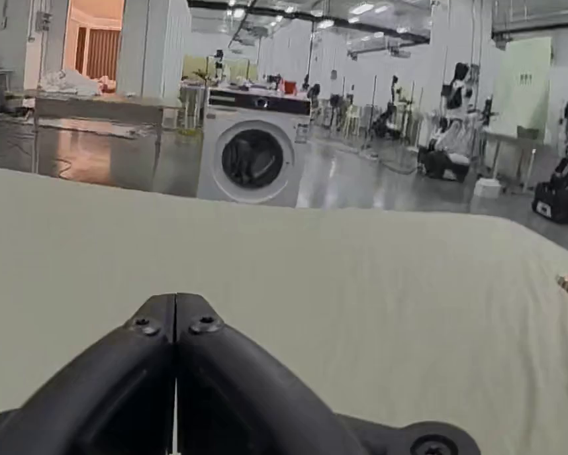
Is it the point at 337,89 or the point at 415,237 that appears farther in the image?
the point at 337,89

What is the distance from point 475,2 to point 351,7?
301.3 cm

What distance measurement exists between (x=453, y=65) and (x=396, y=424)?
24.639 ft

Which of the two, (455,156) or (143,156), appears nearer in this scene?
(143,156)

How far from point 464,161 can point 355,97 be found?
12.754ft

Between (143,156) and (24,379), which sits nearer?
(24,379)

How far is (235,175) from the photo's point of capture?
2.16 m

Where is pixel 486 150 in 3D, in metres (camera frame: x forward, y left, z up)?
(6.289, -3.761, 1.129)

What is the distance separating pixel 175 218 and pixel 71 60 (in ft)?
23.13

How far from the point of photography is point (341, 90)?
789.6 centimetres

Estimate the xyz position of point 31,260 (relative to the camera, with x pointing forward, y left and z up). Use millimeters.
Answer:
(513, 396, -74)

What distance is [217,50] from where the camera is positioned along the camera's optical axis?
718.0 centimetres

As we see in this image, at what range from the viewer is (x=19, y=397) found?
0.29 meters

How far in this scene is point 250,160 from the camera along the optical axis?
2.16 metres

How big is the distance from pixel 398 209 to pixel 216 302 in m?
3.02

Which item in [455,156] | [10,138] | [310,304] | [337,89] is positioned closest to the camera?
[310,304]

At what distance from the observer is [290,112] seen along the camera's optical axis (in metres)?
2.01

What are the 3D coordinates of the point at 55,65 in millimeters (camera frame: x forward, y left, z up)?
(5550, 4185, 2918)

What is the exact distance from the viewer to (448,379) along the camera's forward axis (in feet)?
1.54

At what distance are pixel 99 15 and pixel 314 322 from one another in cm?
738.3

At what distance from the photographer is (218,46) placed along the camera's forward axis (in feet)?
23.77

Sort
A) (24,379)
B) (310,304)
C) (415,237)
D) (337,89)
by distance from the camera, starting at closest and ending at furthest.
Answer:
1. (24,379)
2. (310,304)
3. (415,237)
4. (337,89)

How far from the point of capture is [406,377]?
18.41 inches
